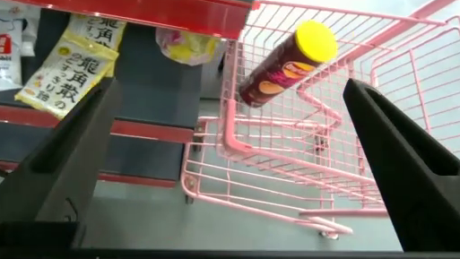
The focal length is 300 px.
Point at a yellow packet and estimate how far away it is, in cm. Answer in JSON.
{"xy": [78, 63], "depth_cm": 62.8}
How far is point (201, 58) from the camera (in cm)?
67.5
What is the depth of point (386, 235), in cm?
117.5
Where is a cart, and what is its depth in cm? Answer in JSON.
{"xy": [264, 178], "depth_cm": 113.6}
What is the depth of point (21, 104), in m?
0.59
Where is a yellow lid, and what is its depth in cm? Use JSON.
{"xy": [315, 39], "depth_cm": 41.6}
